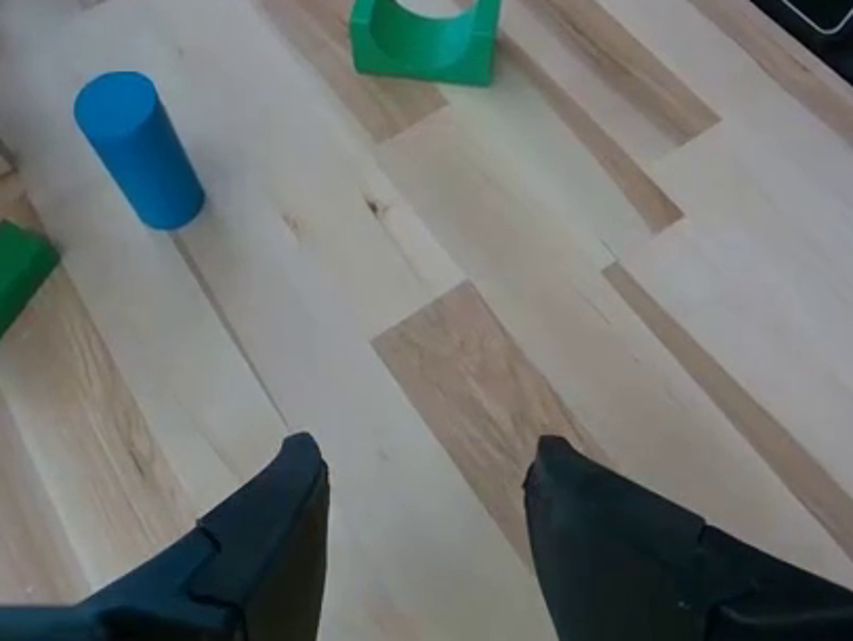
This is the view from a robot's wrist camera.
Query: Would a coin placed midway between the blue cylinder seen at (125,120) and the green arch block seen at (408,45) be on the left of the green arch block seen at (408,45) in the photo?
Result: yes
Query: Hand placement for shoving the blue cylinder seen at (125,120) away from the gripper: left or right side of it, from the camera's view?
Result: right
